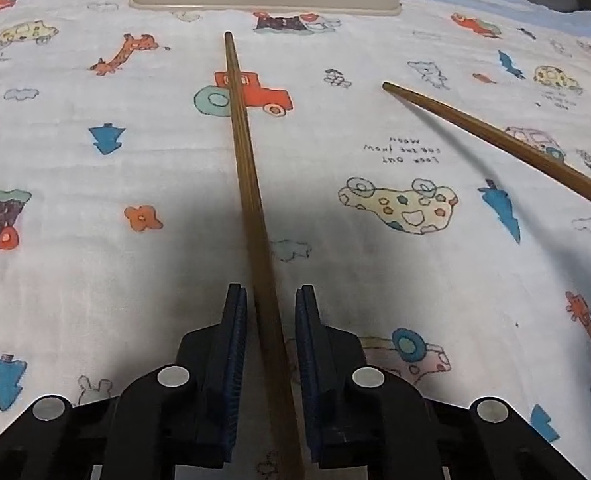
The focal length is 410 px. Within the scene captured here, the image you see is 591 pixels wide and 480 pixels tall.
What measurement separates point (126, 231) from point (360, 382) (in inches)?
3.85

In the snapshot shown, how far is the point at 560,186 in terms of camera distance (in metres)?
0.188

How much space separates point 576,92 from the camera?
25.2 centimetres

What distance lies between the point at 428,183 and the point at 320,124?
0.181ft

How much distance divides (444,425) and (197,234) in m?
0.102

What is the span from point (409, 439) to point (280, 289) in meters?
0.077

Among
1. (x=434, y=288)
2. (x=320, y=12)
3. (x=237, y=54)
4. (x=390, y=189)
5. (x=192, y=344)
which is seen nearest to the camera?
(x=192, y=344)

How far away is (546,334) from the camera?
14.0 cm

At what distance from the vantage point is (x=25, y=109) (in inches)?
6.17

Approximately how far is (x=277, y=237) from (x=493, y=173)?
4.45 inches

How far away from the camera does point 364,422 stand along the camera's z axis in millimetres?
72

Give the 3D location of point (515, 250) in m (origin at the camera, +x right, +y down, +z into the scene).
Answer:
(0.095, 0.007, 0.158)

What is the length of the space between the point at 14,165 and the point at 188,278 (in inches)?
3.67

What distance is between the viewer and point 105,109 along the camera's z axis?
0.164m

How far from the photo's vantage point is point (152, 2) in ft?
0.704

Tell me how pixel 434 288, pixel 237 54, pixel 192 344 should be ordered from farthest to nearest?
pixel 237 54 > pixel 434 288 > pixel 192 344

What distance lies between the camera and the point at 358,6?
244mm

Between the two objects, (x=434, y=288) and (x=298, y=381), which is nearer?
(x=298, y=381)

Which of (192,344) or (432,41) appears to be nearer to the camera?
(192,344)

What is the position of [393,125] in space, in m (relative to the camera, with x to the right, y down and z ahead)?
(0.047, -0.054, 0.186)

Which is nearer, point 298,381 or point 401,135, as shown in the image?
point 298,381

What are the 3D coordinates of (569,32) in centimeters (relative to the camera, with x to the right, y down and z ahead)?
(30.9, -21.5, 33.2)

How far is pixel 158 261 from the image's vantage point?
0.133 meters
